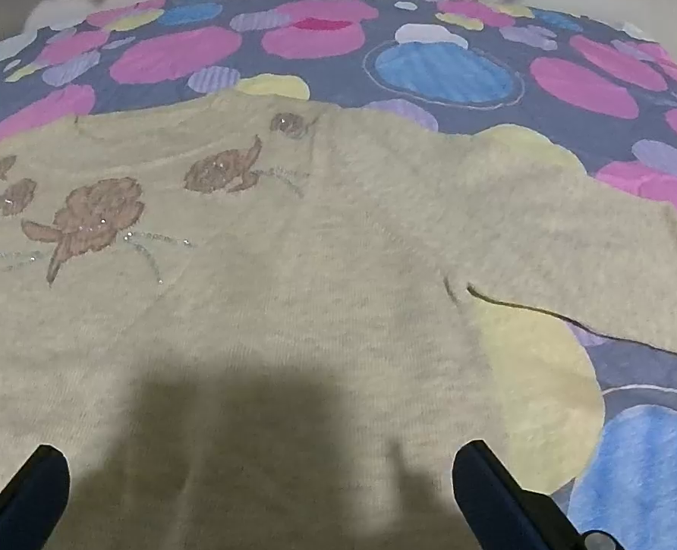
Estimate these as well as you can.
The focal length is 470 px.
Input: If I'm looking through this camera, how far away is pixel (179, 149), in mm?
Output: 305
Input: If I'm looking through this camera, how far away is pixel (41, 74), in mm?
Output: 460
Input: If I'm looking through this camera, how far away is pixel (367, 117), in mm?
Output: 324
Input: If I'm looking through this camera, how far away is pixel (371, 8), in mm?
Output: 533
